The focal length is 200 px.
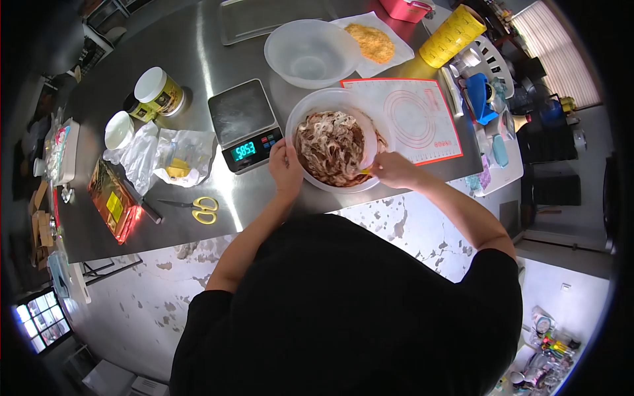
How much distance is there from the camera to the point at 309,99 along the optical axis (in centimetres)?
41.1

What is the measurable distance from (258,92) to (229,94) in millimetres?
79

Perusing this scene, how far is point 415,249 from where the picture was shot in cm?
148.5

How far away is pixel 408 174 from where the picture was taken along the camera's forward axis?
316 mm

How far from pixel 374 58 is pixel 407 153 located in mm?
347

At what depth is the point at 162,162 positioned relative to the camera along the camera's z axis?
44.3cm

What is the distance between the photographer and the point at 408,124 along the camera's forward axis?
54.7 centimetres

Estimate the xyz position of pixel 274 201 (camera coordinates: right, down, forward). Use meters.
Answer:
(-0.067, 0.000, 0.381)

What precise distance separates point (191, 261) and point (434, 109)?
1729 mm

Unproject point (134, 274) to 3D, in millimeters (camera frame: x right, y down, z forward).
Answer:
(-1718, 712, 1320)

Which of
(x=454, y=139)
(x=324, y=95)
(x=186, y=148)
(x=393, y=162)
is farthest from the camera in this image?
(x=454, y=139)

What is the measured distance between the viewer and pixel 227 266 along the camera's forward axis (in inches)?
12.48

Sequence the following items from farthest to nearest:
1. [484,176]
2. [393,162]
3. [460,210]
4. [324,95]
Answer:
1. [484,176]
2. [324,95]
3. [393,162]
4. [460,210]

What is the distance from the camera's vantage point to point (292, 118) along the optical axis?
0.406 m

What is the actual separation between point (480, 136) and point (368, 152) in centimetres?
67.2

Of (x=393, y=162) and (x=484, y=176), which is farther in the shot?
(x=484, y=176)

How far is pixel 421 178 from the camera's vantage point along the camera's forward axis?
0.995 ft

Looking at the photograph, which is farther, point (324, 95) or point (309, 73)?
point (309, 73)

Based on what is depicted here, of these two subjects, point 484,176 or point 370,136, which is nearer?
point 370,136

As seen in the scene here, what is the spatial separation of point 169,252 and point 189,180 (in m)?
1.284

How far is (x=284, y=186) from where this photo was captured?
38.8 centimetres

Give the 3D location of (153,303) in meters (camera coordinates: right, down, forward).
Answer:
(-1.524, 0.996, 1.334)

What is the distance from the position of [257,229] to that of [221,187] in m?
1.396
